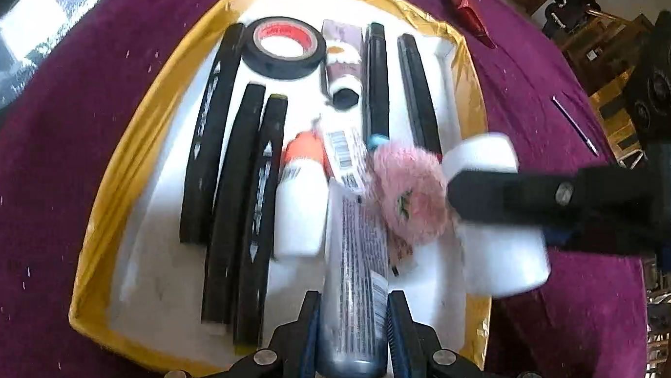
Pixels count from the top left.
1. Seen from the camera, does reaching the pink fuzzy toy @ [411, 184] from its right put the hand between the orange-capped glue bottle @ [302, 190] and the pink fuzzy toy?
No.
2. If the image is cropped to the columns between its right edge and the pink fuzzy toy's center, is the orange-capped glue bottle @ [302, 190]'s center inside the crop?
No.
